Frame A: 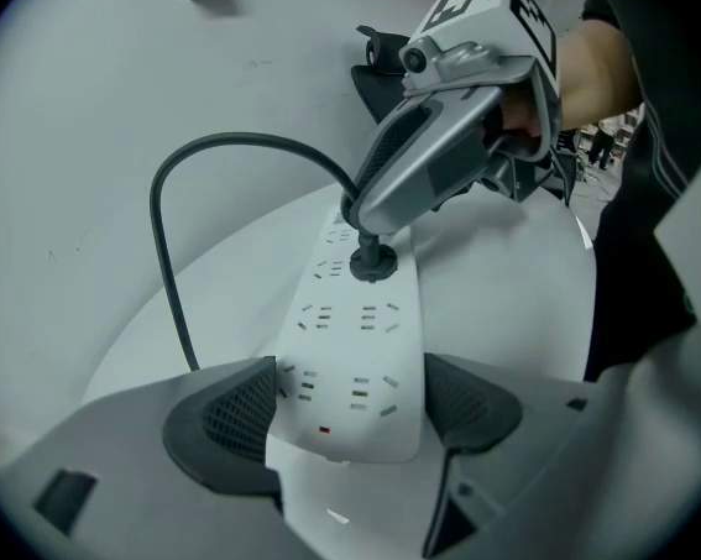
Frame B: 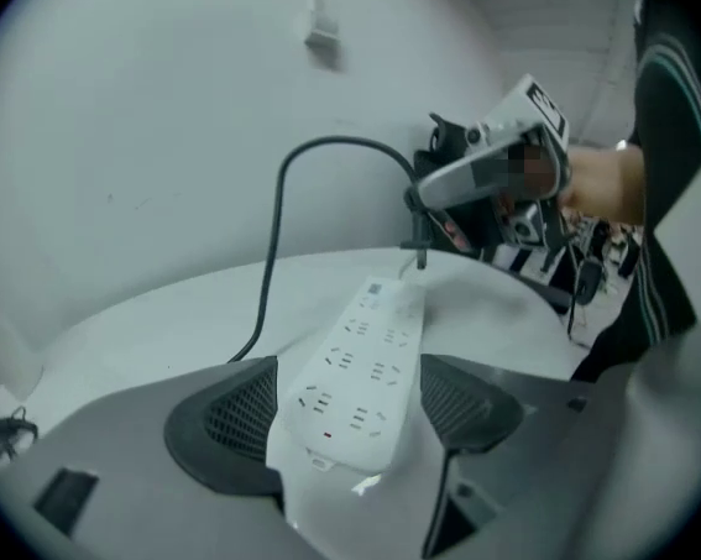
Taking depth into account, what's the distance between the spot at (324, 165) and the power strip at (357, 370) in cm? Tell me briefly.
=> Somewhere around 48.8 centimeters.
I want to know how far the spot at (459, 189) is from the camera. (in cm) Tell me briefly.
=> 11.0 centimeters from the camera.
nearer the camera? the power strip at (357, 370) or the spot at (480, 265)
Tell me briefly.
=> Looks like the power strip at (357, 370).
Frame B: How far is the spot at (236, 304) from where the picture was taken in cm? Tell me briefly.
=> I'd say 27.2 centimeters.
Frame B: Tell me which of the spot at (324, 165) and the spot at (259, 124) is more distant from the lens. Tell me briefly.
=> It would be the spot at (324, 165).
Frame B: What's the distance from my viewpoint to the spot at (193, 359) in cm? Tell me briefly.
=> Close to 18.2 centimeters.
